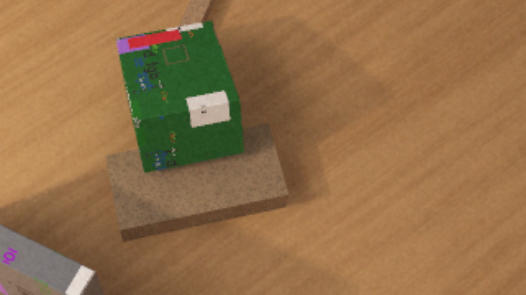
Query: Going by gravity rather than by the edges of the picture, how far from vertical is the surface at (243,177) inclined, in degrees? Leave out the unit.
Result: 90
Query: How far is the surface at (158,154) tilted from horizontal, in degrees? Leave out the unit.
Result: 70
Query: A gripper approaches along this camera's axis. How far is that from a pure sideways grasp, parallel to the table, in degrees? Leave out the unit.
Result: 64
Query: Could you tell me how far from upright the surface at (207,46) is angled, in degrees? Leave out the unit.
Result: 70
